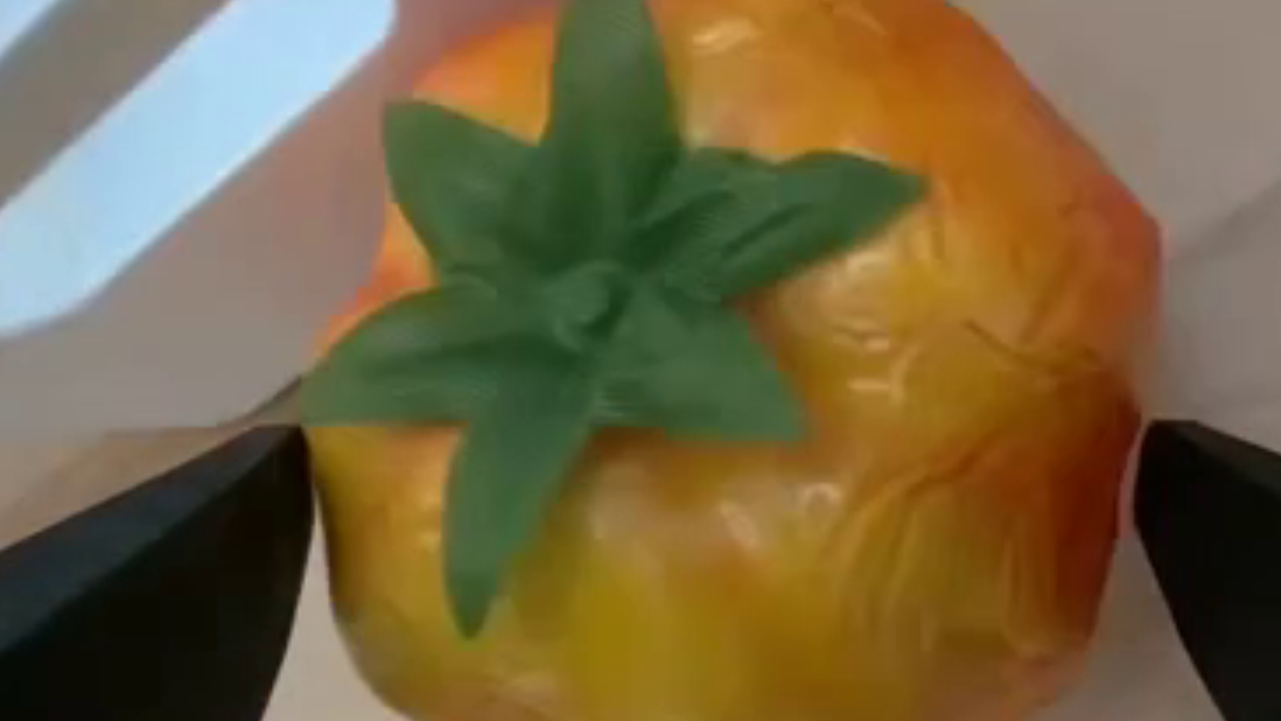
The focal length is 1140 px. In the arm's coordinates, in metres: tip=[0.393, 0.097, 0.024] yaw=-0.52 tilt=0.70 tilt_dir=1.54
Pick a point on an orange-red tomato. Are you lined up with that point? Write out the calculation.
Orange-red tomato: at (715, 414)
Spot straight below the gripper: (725, 481)
Gap right in the image ≈ 0.009 m
Gap up in the image ≈ 0.002 m
Image right, in the arm's axes = (cos(yaw), sin(yaw)) = (cos(-0.52), sin(-0.52)) = (0.868, -0.497)
Image up, in the arm's axes = (-sin(yaw), cos(yaw)) = (0.497, 0.868)
Move = gap right × image right + gap up × image up = 0.009 × (0.868, -0.497) + 0.002 × (0.497, 0.868) = (0.009, -0.003) m
Goal = tip + move = (0.393, 0.097) + (0.009, -0.003) = (0.402, 0.094) m
Length of the move = √(0.009² + (-0.003)²) = 0.009 m
Lined up (within 0.02 m)? 0.009 < 0.02, so yes
